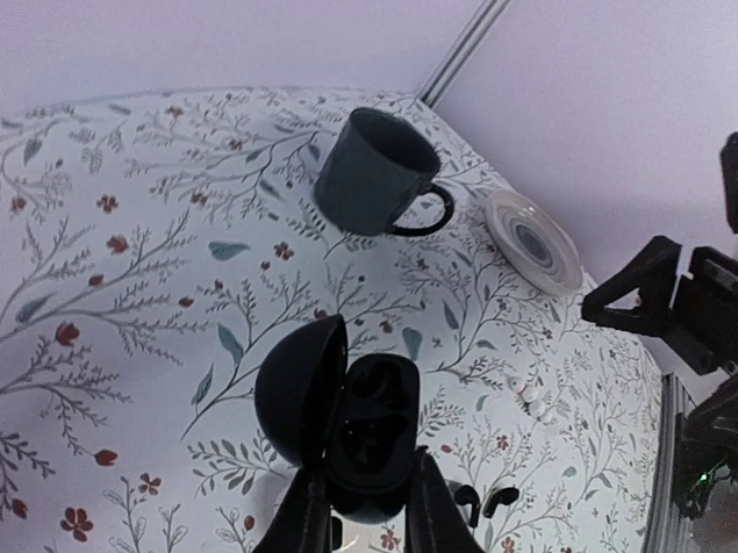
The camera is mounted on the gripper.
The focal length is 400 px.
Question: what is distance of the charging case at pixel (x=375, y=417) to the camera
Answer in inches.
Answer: 3.7 inches

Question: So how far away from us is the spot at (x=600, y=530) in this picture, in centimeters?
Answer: 28.3 centimeters

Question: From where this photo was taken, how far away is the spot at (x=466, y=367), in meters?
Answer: 0.329 meters

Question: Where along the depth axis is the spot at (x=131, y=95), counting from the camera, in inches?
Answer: 12.6 inches

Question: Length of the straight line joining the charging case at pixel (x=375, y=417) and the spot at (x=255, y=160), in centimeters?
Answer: 31.5 centimeters

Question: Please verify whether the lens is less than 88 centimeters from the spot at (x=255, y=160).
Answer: Yes

